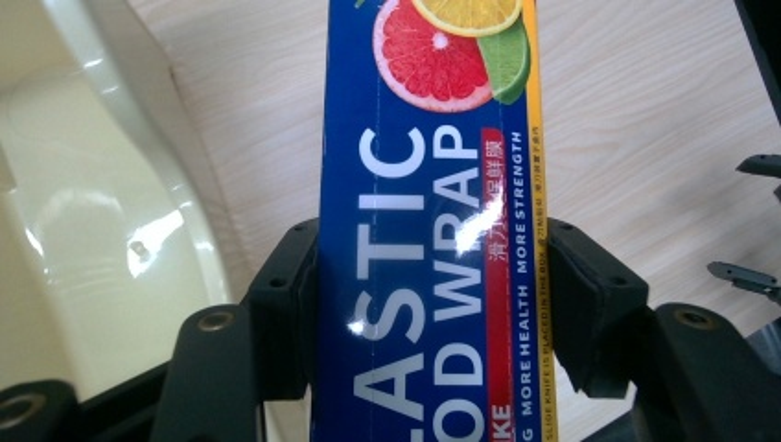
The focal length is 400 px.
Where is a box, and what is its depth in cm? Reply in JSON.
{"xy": [428, 229], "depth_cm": 8.9}
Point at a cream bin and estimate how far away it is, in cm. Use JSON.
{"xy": [100, 212], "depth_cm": 29.7}
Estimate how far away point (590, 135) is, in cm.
37.8
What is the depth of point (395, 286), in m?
0.087
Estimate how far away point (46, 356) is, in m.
0.270
